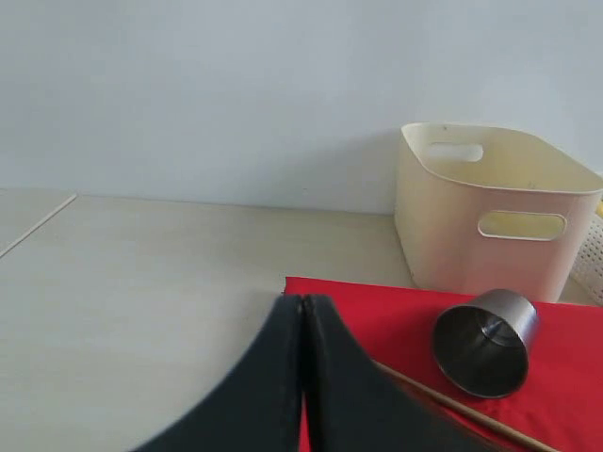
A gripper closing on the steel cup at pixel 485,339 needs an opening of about 8 cm.
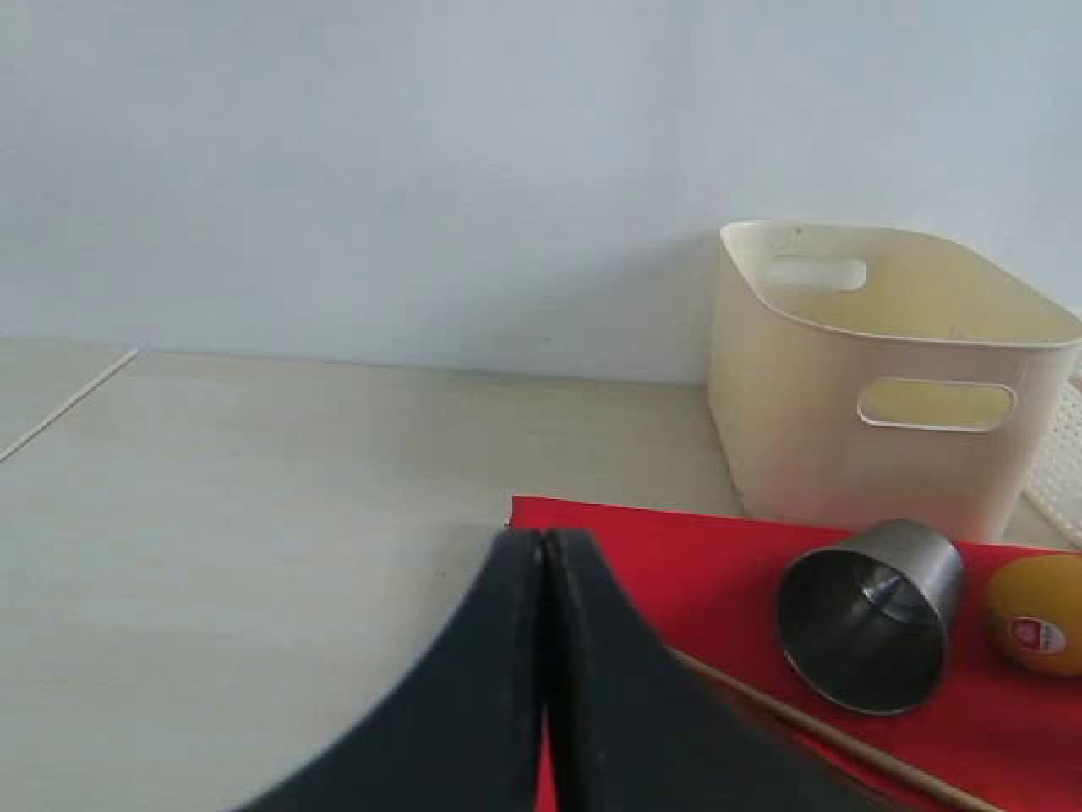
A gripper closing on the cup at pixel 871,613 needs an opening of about 8 cm.
